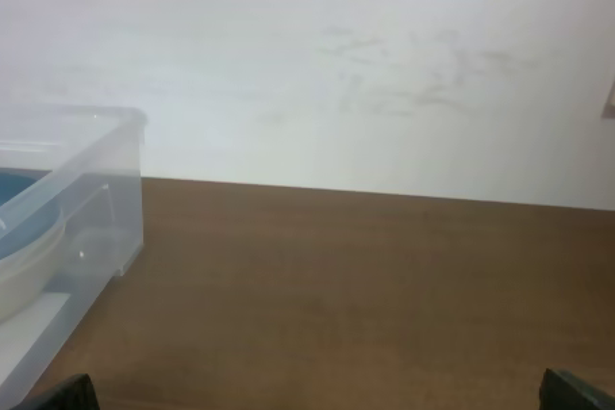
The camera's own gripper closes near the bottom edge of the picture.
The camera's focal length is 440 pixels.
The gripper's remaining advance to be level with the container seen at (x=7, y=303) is eight inches.
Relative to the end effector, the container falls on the left.
